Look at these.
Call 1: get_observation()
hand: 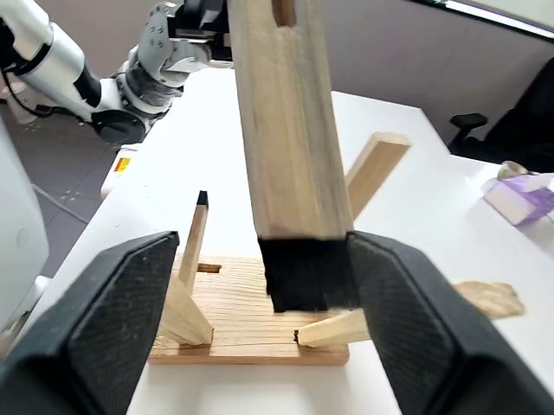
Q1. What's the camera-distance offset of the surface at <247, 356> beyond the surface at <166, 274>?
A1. 20.5 centimeters.

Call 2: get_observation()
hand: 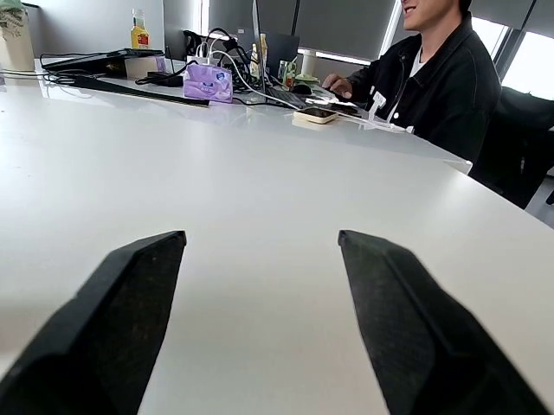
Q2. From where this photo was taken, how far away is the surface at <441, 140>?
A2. 72.2 centimeters.

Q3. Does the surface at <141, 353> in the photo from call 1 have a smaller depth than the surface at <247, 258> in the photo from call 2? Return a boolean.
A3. True

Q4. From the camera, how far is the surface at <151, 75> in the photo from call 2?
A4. 70.4 centimeters.

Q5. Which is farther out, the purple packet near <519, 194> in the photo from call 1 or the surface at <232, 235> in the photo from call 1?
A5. The purple packet near <519, 194> in the photo from call 1.

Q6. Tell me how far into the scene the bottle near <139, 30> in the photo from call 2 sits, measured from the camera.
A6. 90.3 centimeters.

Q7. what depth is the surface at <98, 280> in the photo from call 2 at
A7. 6.2 centimeters.

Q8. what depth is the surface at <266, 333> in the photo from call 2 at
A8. 12.3 centimeters.

